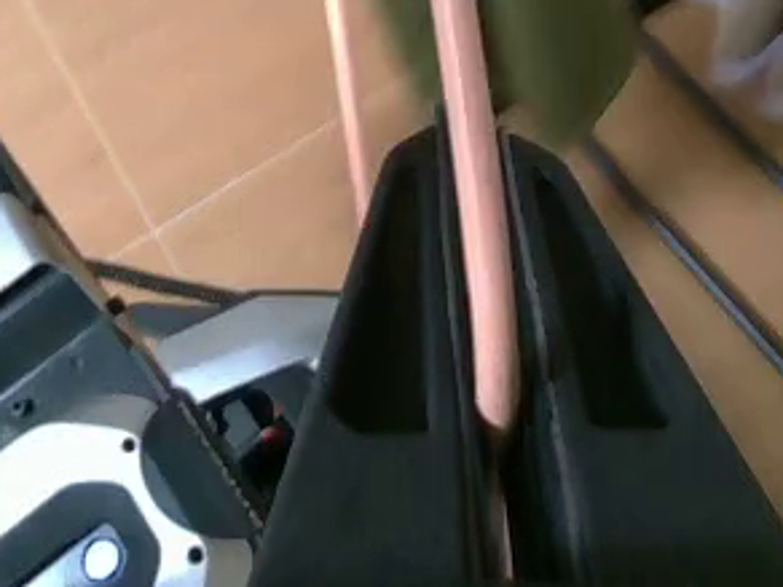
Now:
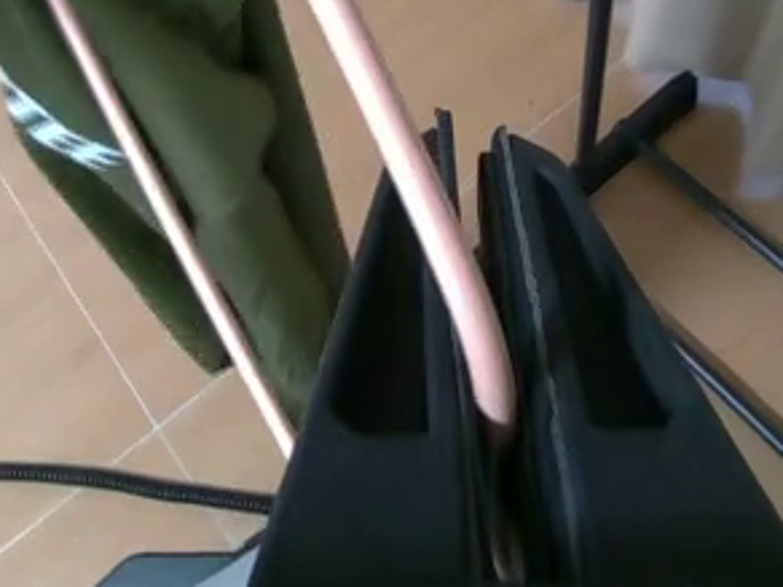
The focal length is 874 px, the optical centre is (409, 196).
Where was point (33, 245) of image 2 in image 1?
[51, 64]
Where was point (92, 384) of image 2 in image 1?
[97, 191]
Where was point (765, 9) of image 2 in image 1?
out of view
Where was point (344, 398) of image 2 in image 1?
on the gripper
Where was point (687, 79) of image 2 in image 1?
out of view
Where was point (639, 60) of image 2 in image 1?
out of view
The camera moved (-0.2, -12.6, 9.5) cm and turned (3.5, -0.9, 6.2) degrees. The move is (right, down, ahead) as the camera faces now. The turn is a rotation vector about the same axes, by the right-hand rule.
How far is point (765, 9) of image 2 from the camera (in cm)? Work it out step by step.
Match in image 1: out of view, so can't triangulate
Depth ≈ 88.2 cm
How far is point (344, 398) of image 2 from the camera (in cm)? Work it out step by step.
Match in image 1: it moves with the camera, so can't triangulate
Depth ≈ 8.8 cm
